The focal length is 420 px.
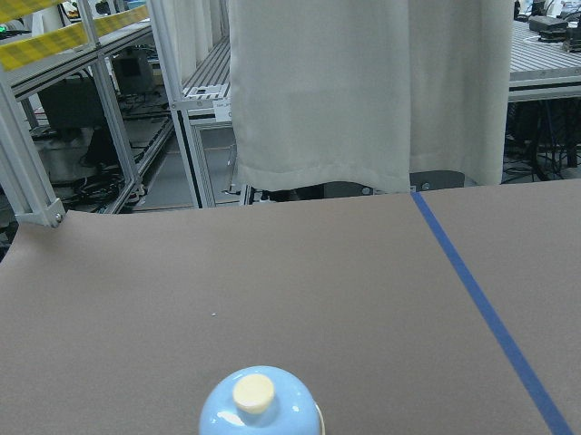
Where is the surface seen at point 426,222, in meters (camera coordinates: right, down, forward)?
(0.130, 0.003, 0.403)

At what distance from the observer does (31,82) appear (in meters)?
1.420

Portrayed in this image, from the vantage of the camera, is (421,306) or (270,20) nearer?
(421,306)

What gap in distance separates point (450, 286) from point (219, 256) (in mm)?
200

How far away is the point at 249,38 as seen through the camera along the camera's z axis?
34.82 inches

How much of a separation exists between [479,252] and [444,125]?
0.725 meters

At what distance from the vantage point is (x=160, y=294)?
349 millimetres

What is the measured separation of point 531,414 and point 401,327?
0.090m

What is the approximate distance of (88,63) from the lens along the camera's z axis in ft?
5.914

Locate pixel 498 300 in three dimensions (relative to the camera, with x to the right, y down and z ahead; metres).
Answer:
(0.151, 0.059, 0.305)

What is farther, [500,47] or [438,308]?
[500,47]

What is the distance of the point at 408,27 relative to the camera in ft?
2.781

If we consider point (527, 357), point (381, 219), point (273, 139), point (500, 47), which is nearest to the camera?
point (527, 357)

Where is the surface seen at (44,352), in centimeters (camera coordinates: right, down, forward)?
(-17.8, 9.6, 30.4)

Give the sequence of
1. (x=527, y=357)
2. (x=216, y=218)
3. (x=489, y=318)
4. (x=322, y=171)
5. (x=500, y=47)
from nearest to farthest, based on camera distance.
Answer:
1. (x=527, y=357)
2. (x=489, y=318)
3. (x=216, y=218)
4. (x=500, y=47)
5. (x=322, y=171)

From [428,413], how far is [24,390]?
25.5 cm

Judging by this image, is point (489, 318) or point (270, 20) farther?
point (270, 20)

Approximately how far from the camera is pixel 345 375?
263 millimetres

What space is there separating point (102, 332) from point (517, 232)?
357 mm

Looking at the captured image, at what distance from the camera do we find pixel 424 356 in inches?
10.60

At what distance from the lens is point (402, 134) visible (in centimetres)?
94.6

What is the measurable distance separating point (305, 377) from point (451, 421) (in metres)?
0.087

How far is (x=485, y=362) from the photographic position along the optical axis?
261mm
